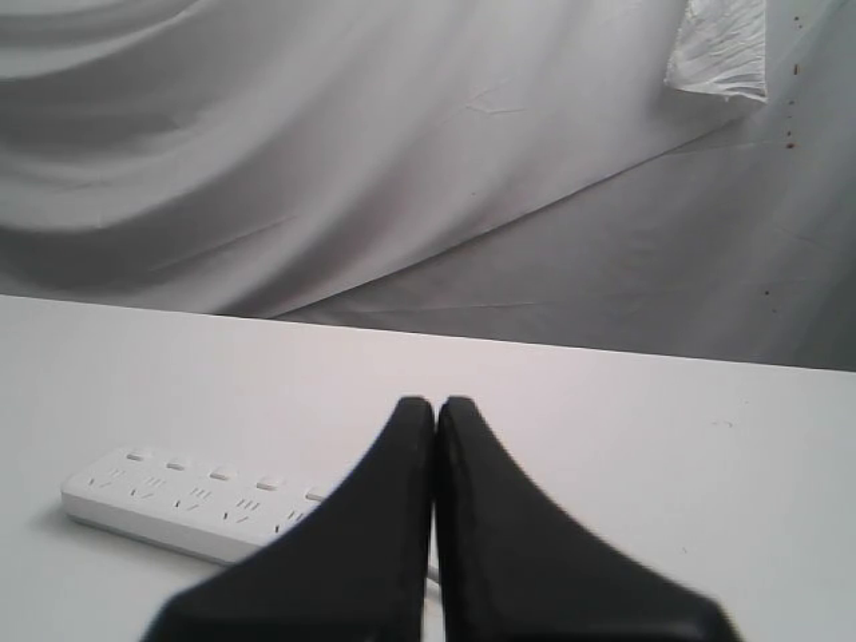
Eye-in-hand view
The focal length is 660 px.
Along the tool axis, the power strip sits beyond the tool tip by 271 mm.
To line the gripper up with the power strip in its own frame, it must move 224 mm down.
Measured sideways from the fingers, the position of the power strip is 144 mm left.
